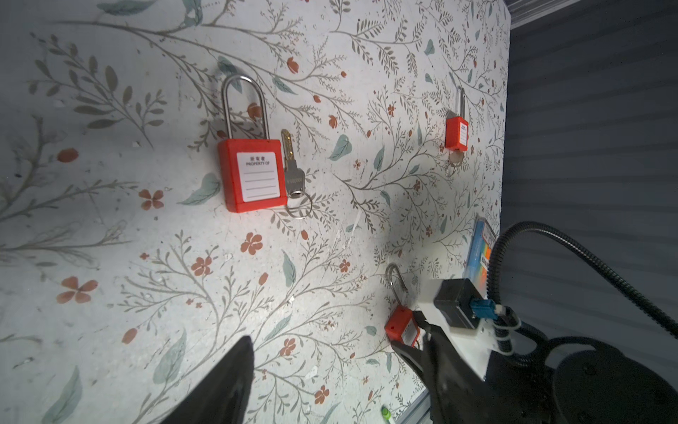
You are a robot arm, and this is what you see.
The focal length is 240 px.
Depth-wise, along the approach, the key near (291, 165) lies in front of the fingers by 13.5 cm.
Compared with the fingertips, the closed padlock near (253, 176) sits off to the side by 5.6 cm to the left.
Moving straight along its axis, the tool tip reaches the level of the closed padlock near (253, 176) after 9.5 cm.
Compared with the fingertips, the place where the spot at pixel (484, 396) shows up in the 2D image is lower.
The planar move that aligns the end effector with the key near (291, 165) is 3.7 cm to the left and 3.1 cm up.
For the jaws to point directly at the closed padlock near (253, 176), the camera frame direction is up.
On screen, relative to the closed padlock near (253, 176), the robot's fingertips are lower.
